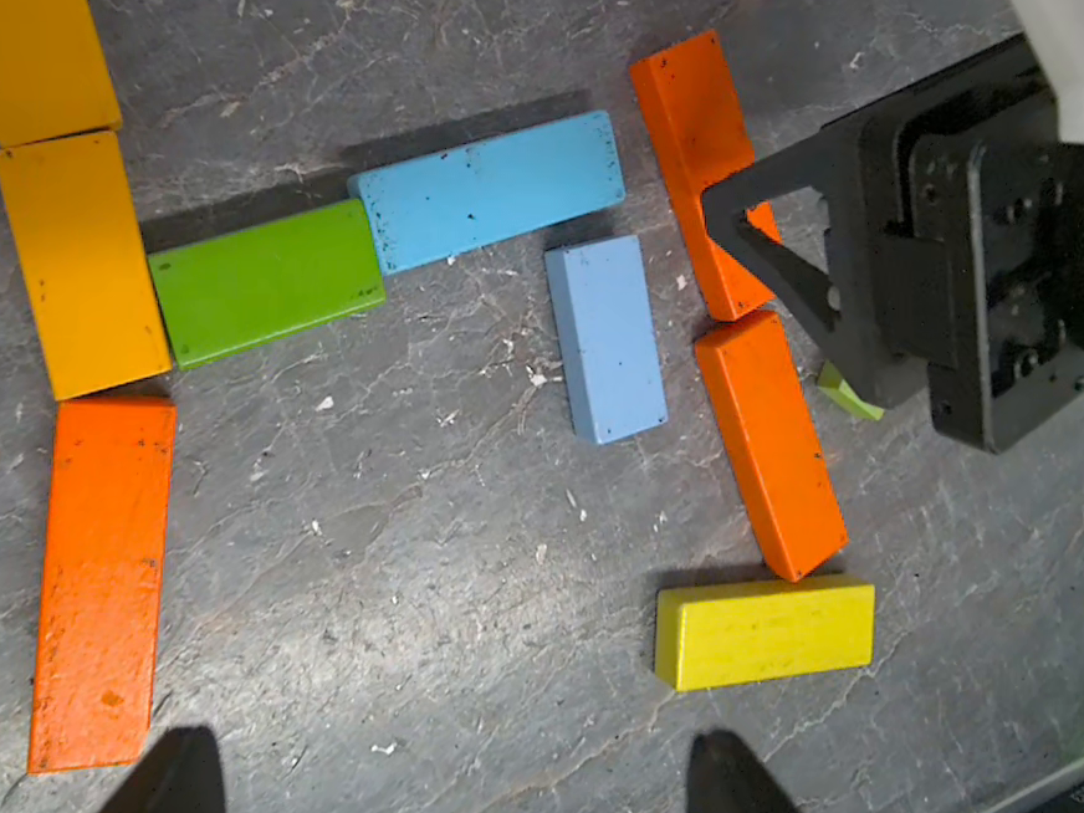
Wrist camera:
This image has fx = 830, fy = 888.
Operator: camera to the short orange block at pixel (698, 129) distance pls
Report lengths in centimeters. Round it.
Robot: Seen from the camera, the short orange block at pixel (698, 129) lies at a depth of 28 centimeters.
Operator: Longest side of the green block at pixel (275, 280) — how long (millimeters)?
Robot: The true length of the green block at pixel (275, 280), not its pixel size, is 59 millimeters.
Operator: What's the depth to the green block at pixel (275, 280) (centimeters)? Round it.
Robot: From the lens, the green block at pixel (275, 280) is about 23 centimeters away.
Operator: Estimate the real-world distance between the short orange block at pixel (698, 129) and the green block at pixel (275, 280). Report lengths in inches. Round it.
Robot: The segment joining the short orange block at pixel (698, 129) and the green block at pixel (275, 280) has a length of 6 inches.
